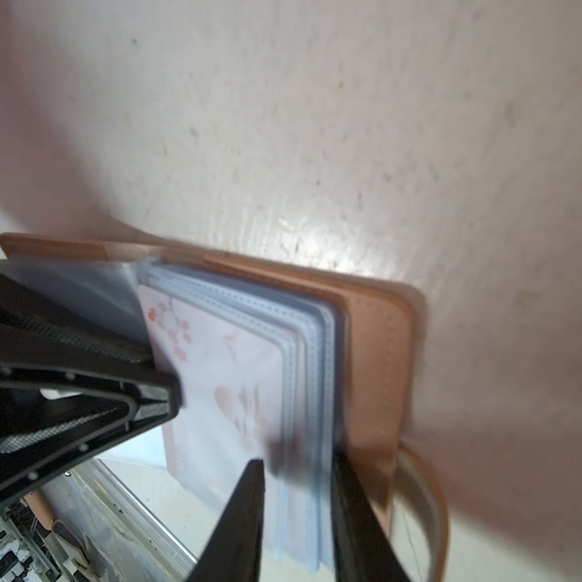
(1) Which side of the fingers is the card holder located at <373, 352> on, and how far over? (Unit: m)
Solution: Best guess: 0.017 meters to the right.
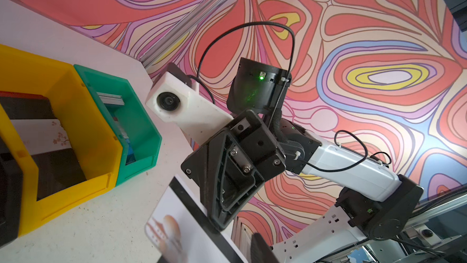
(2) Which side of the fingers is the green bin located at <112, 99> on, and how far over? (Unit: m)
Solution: Best guess: 0.207 meters to the left.
